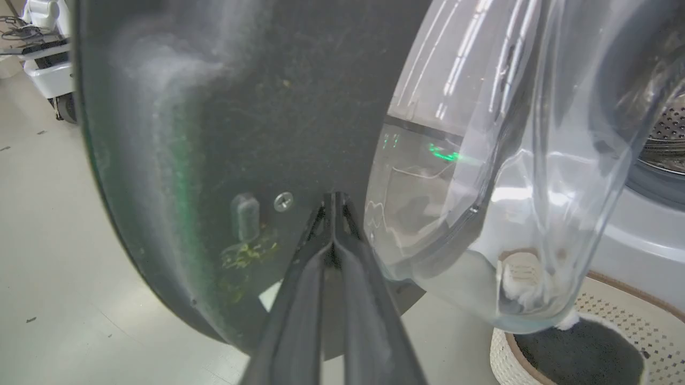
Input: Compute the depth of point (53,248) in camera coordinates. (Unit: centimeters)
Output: Approximately 72.2 centimeters
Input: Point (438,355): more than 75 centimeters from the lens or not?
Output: No
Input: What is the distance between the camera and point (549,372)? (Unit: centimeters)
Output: Approximately 41.9 centimeters
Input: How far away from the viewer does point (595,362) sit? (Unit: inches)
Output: Approximately 14.6 inches
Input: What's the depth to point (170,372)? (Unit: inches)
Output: Approximately 19.9 inches
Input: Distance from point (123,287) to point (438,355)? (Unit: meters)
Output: Approximately 0.753 meters
